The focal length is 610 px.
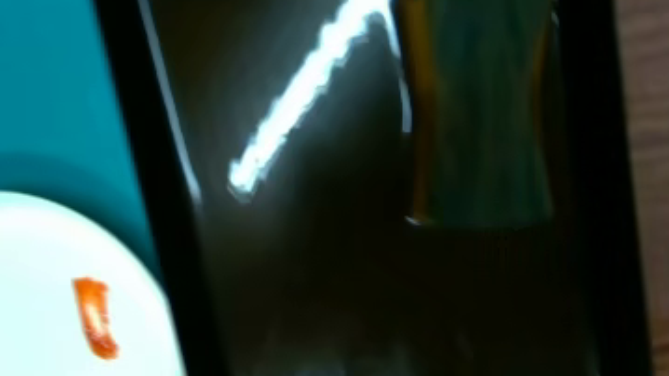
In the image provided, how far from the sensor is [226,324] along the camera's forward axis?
0.963 ft

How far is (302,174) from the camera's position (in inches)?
11.11

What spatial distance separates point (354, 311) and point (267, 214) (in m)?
0.062

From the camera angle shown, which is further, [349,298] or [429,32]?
[349,298]

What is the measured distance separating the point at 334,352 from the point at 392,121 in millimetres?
113

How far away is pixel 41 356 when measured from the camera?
301mm

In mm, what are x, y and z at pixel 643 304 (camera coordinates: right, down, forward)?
(115, 45, 247)

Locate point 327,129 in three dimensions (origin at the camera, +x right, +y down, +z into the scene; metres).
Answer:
(-0.004, -0.026, 0.279)

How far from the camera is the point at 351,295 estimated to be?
29.0cm

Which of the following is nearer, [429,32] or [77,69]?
[429,32]

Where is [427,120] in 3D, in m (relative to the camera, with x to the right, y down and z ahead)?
(0.036, -0.027, 0.258)

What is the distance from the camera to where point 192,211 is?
11.23 inches

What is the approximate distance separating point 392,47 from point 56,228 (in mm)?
183

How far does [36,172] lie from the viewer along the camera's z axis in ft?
0.947

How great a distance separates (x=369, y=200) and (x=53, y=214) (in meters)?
0.155

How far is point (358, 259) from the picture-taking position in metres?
0.287

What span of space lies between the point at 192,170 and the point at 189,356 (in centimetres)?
8.7

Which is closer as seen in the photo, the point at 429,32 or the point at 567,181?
the point at 429,32

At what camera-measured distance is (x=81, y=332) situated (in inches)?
11.72

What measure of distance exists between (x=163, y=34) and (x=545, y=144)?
172 mm

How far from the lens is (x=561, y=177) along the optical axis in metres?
0.275
